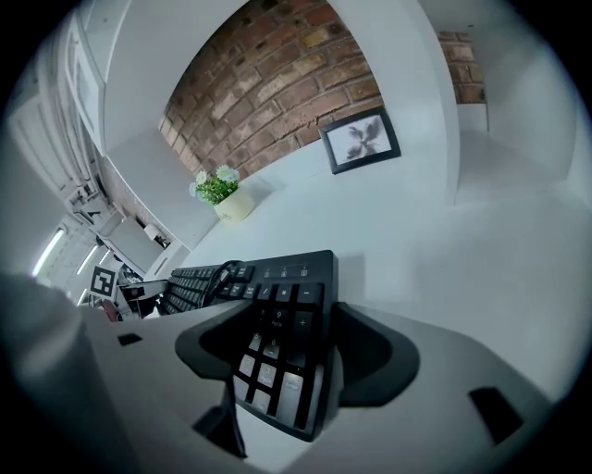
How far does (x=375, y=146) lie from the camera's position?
0.806 feet

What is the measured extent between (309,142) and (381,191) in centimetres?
29.6

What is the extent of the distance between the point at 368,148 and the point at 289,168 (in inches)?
8.40

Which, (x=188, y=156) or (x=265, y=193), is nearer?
(x=265, y=193)

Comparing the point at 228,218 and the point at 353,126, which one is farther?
the point at 228,218

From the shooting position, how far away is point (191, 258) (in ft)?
1.396

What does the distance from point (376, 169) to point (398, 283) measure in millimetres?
234

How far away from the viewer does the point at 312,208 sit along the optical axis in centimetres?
25.9

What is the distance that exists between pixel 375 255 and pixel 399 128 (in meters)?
0.276

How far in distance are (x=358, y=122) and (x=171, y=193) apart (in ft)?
2.137

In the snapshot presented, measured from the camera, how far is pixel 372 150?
0.252 meters

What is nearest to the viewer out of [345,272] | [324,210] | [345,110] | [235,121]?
[345,272]

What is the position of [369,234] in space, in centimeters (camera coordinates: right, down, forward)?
(8.8, 0.1, 15.5)

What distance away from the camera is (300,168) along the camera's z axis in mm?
363

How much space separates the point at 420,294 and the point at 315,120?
0.441m

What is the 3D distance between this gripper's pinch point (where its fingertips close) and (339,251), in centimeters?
8.8

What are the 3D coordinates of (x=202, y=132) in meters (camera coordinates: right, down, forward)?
(-0.370, -0.400, 0.420)

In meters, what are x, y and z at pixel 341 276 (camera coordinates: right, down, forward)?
(0.048, 0.045, 0.139)

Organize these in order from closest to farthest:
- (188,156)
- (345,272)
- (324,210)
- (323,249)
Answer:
1. (345,272)
2. (323,249)
3. (324,210)
4. (188,156)

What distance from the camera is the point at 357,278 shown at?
5.04 inches

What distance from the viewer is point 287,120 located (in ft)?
1.136

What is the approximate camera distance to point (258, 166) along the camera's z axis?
1.594 feet

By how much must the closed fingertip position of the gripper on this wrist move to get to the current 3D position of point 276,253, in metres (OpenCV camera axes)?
(-0.024, -0.022, 0.115)

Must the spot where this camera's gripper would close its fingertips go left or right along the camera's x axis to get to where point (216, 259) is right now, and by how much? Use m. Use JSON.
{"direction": "left", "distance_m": 0.187}

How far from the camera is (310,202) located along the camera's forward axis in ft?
0.921

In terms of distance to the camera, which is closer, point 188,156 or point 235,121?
point 235,121
